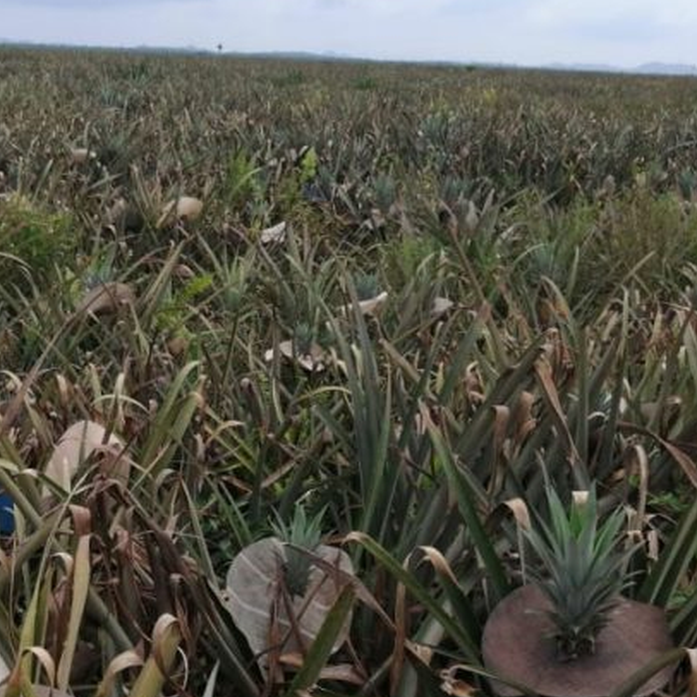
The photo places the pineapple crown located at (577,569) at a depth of 1.52 metres.
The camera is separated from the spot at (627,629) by 1.57 metres.
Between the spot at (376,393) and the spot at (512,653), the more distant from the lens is the spot at (376,393).
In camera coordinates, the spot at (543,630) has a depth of 1.58 metres.
